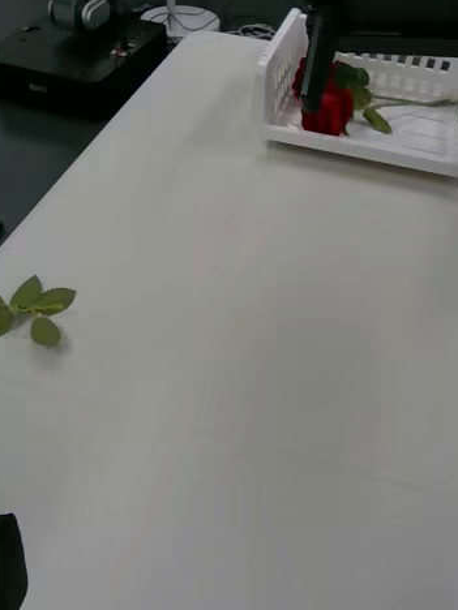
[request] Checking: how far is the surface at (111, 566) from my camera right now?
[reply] 40.5 cm
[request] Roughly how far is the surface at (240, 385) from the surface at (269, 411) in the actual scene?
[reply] 3.9 cm
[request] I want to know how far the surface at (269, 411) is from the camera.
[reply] 49.1 cm
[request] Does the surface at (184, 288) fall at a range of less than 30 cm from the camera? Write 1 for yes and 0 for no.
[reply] 0
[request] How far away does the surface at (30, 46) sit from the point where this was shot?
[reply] 220.5 cm
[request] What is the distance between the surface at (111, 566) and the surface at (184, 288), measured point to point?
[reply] 28.9 cm
